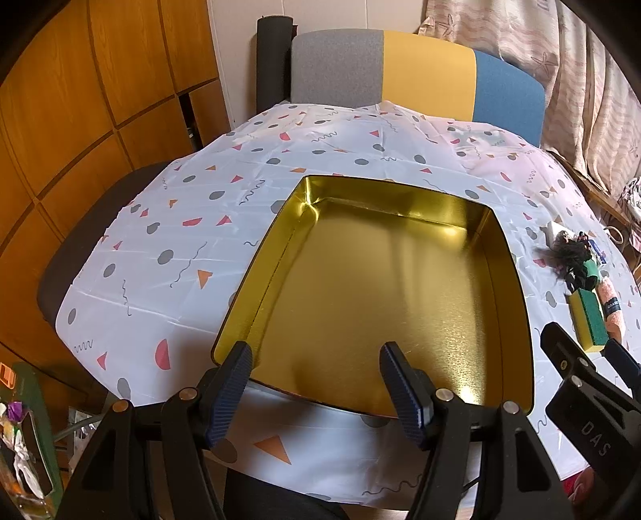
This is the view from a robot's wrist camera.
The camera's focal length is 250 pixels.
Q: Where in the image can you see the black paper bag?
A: not in this picture
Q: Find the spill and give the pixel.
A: spill not found
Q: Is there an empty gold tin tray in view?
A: yep
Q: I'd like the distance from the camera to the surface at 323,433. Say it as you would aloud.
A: eighteen centimetres
